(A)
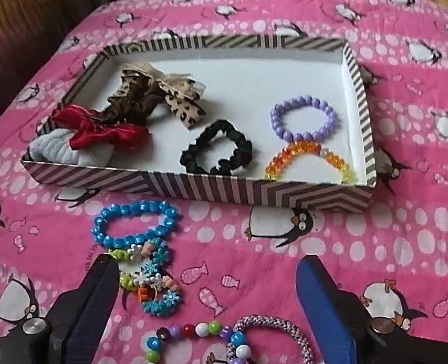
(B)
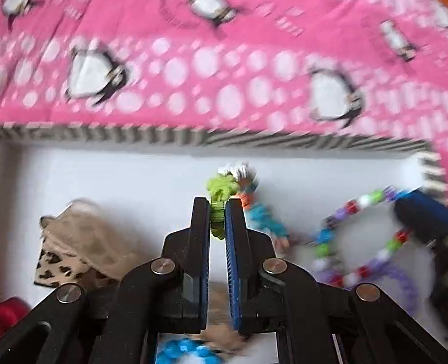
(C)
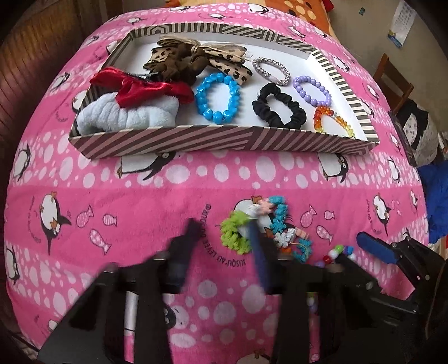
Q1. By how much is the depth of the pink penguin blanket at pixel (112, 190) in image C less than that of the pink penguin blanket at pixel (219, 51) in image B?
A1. 10 cm.

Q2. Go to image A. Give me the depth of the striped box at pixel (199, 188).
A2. 25 cm.

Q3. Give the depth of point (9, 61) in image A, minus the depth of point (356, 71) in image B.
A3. 29 cm.

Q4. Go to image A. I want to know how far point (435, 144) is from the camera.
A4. 28 cm.

